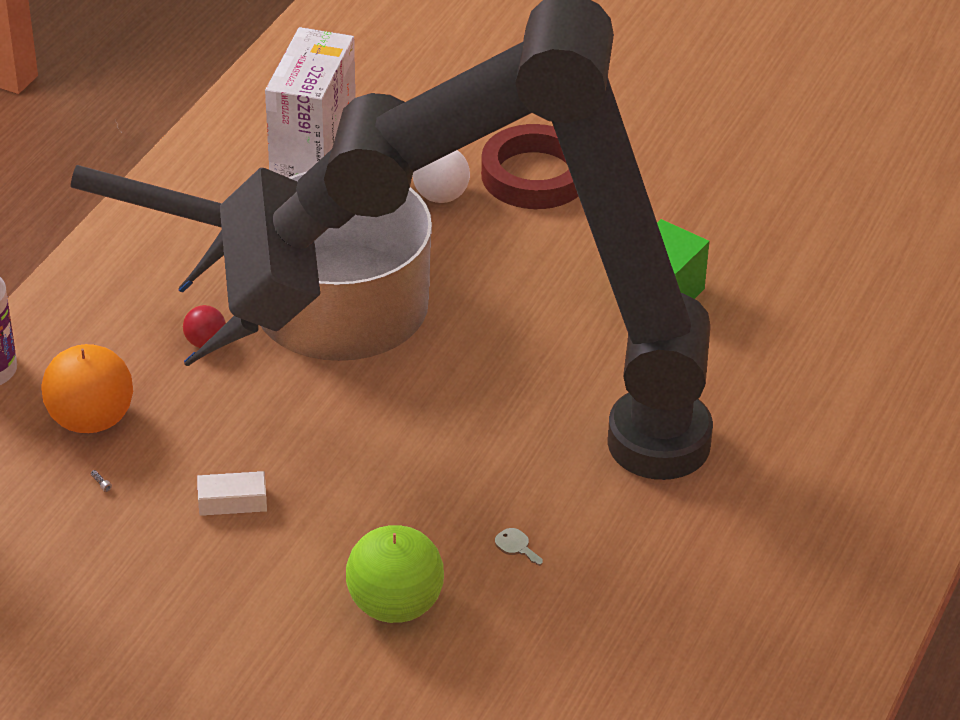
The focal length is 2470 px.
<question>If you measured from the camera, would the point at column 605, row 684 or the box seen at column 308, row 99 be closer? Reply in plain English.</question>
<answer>The point at column 605, row 684 is closer to the camera.</answer>
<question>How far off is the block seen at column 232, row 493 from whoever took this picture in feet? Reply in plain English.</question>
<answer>Its depth is about 7.0 feet.</answer>
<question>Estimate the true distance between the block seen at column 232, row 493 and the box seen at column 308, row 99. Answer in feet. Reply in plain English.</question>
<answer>Roughly 1.4 feet in a straight line.</answer>
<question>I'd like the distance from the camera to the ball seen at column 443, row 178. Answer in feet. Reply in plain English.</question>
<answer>I'd say 7.9 feet.</answer>
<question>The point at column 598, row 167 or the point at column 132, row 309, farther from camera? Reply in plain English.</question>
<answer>The point at column 132, row 309, by depth.</answer>
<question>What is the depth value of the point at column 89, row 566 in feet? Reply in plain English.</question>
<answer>I'd estimate 6.8 feet.</answer>
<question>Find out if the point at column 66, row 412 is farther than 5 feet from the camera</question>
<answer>Yep</answer>
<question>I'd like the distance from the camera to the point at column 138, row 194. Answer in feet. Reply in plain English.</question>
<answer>I'd say 7.5 feet.</answer>
